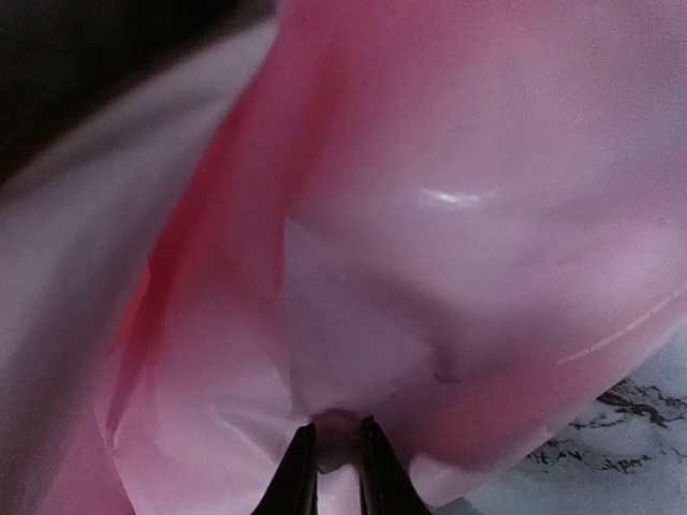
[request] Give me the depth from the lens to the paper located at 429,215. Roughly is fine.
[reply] ~8 centimetres
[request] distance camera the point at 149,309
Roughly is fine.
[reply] ~11 centimetres
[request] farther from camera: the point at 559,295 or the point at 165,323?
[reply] The point at 165,323
